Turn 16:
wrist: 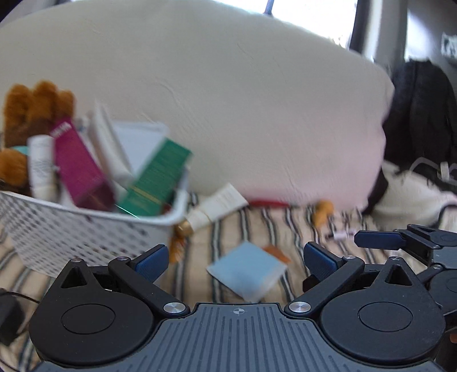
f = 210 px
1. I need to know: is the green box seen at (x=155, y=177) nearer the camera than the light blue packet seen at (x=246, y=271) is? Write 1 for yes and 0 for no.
1
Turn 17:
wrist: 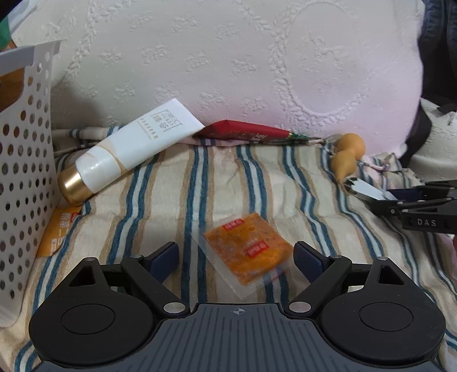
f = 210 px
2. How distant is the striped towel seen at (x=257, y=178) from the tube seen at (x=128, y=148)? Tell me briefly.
About 135 mm, straight-line.
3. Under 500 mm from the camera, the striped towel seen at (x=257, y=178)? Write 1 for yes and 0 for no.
1
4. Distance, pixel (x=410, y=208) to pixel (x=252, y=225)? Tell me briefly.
roughly 173 mm
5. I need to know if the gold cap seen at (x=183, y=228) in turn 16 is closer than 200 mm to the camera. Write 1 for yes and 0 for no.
0
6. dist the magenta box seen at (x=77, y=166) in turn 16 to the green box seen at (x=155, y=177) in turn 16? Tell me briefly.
Roughly 94 mm.
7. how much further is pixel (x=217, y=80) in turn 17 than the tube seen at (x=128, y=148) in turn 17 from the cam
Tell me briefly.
by 46 mm
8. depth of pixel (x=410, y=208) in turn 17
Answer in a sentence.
I'd estimate 172 mm.
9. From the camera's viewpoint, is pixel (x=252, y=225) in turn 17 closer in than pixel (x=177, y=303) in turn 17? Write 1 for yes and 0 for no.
0
